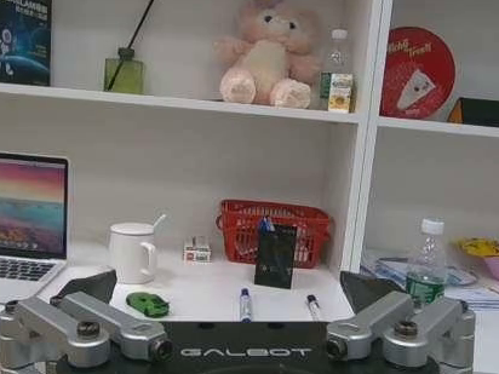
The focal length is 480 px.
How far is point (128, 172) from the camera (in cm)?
119.2
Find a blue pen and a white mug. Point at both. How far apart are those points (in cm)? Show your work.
Blue pen: pixel (245, 301), depth: about 79.0 cm
White mug: pixel (132, 240), depth: about 84.0 cm
Difference in the image plane: about 21.8 cm
Depth difference = 84.0 - 79.0 = 5.0 cm
Distance = sqrt(difference in the image plane^2 + depth difference^2) = sqrt(21.8^2 + 5.0^2) = 22.4 cm
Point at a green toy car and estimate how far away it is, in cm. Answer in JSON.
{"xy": [148, 304], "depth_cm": 71.8}
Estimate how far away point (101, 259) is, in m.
0.972
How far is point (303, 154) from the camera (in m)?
1.178
